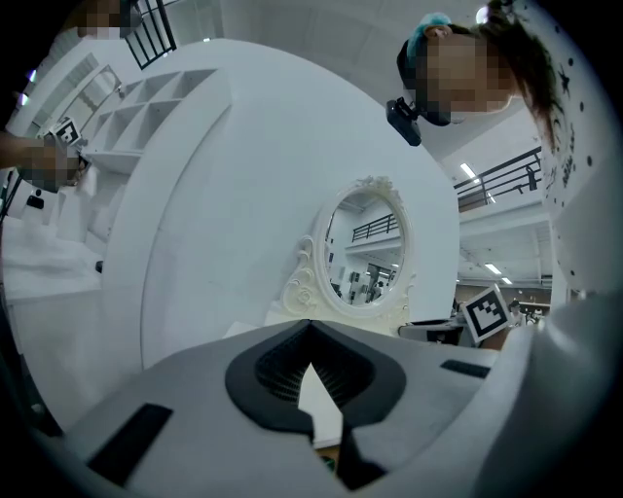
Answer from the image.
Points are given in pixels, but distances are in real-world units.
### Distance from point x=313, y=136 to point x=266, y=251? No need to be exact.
about 66 centimetres

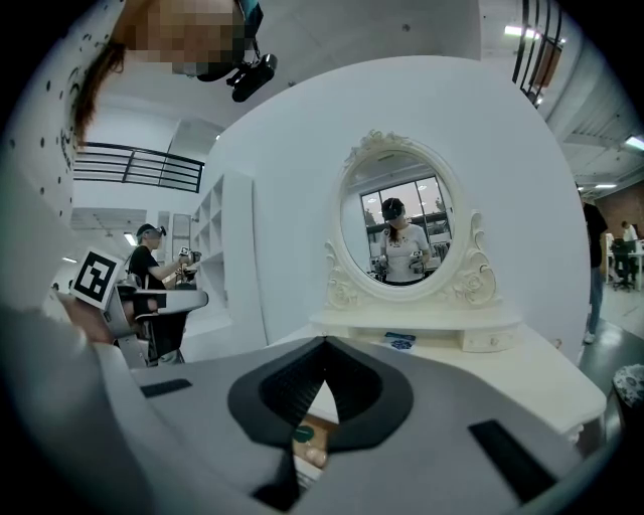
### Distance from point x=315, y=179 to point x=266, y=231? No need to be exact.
about 51 centimetres

